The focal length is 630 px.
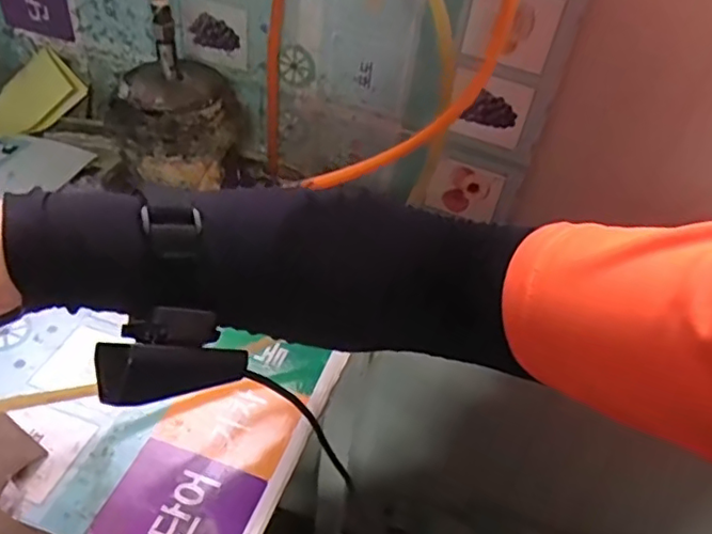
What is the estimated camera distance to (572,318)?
0.921 ft

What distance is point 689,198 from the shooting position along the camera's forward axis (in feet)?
1.863

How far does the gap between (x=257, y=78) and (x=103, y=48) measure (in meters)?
0.172

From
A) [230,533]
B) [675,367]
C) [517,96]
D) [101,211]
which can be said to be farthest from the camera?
[517,96]

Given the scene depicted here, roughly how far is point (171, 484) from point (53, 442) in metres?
0.085

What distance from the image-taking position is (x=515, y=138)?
0.530 m

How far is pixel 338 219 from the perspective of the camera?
34.1cm

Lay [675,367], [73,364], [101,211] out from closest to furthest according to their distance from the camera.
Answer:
1. [675,367]
2. [101,211]
3. [73,364]

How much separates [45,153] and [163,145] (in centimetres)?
19.5

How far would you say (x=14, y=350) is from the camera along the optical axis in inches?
17.98

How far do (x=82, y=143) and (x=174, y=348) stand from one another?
0.433 metres

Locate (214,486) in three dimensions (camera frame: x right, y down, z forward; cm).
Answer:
(-8.9, 13.7, 39.4)

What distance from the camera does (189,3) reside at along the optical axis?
0.569 meters

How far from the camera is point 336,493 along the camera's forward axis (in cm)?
85.5

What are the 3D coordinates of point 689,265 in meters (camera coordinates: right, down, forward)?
(0.135, -0.001, 0.258)

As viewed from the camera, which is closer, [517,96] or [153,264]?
[153,264]

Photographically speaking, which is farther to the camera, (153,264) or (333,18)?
(333,18)

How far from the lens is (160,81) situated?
1.693 ft

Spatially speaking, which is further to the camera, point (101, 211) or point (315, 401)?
point (315, 401)

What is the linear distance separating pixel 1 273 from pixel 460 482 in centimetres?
70.9

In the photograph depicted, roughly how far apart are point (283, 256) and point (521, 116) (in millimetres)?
285

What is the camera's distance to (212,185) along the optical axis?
54.4cm

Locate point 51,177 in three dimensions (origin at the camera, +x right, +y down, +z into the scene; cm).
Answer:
(-29.1, -8.5, 60.1)
